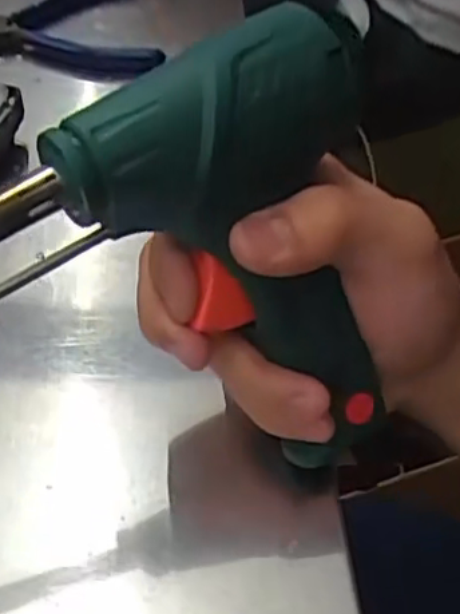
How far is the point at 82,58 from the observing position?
1.636 feet

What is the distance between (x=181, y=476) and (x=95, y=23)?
0.332 metres

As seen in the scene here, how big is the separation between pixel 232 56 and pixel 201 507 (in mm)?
209

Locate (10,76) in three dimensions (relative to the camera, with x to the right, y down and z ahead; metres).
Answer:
(-0.138, -0.138, 0.503)

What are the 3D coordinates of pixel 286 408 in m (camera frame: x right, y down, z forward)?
(0.019, 0.035, 0.259)

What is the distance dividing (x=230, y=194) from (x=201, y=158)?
0.56 inches

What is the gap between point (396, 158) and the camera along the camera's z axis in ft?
3.056

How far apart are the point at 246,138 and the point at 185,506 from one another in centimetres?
19.2

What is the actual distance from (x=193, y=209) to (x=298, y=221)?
0.031 meters

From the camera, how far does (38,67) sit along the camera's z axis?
50.0 cm

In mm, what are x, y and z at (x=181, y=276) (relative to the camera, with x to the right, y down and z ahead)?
(-16, -8, 247)

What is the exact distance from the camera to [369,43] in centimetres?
83.3

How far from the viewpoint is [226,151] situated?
0.742 ft

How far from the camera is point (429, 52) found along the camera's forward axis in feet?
2.820

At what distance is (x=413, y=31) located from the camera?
846mm

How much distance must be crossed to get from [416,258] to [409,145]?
2.301 feet

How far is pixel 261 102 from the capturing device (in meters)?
0.231

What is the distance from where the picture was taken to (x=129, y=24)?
57.2 centimetres
